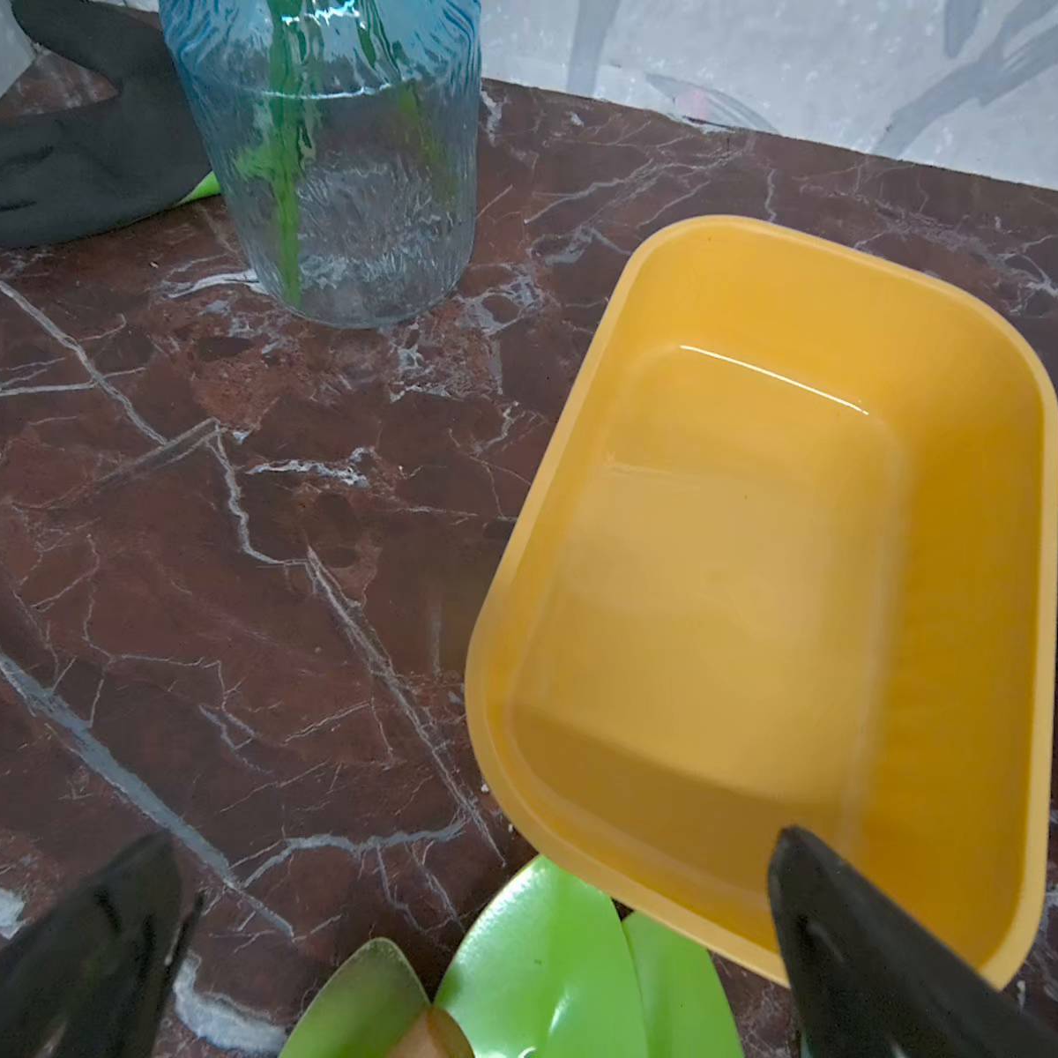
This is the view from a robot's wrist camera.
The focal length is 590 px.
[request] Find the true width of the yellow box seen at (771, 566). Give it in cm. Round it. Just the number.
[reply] 18
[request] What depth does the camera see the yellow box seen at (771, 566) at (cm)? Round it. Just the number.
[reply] 26
